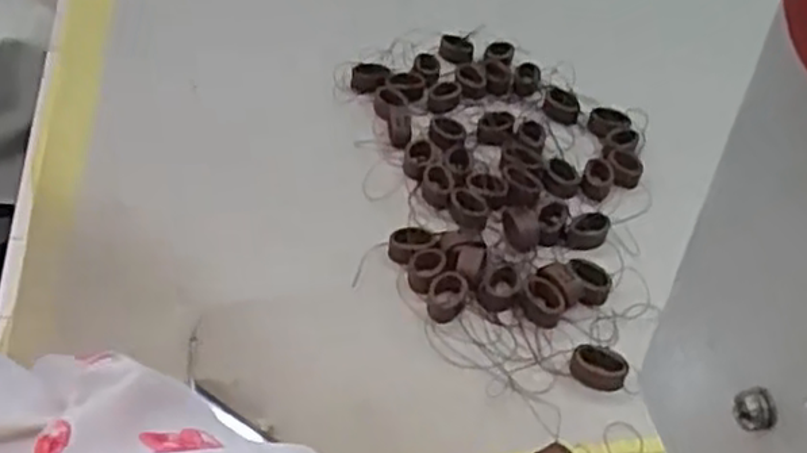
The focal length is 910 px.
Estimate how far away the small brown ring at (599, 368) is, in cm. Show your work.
Edges: (568, 367), (629, 367)
Physical size ≈ 2.3 cm
Size in pixels = 629 - 568 = 61 px
Distance from the camera = focal length · physical size / size in pixels = 910 · 2.3 / 61 = 34.3 cm
